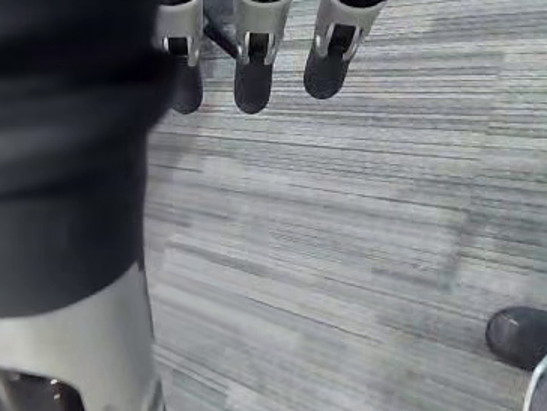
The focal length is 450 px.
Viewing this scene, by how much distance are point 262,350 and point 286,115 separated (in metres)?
0.357

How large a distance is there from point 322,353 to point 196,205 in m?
0.321

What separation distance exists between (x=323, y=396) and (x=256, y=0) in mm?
567

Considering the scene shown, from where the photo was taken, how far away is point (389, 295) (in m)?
0.593

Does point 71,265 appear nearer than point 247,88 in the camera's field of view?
Yes

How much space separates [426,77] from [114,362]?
0.626 metres

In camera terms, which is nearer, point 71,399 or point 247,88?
point 71,399

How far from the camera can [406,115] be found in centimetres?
62.7

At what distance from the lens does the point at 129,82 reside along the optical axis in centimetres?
5.3

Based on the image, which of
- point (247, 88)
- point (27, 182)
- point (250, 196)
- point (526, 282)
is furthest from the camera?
point (250, 196)

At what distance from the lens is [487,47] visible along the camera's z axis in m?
0.596

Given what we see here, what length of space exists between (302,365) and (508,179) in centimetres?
34.0

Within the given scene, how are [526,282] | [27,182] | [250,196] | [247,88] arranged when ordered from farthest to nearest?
[250,196] > [526,282] > [247,88] > [27,182]

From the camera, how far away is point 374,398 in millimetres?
579

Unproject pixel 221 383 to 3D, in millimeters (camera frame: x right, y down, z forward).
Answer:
(-79, 271, 685)

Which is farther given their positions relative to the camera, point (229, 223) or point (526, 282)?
point (229, 223)

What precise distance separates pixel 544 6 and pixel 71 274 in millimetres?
661

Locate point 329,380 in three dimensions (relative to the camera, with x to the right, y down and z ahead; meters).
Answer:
(0.072, 0.229, 0.608)

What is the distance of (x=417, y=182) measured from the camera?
604 mm

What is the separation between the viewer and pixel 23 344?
62mm

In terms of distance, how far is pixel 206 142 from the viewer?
79.3 cm

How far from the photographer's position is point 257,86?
0.594ft

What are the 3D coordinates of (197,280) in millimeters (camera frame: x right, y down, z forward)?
(-126, 125, 745)
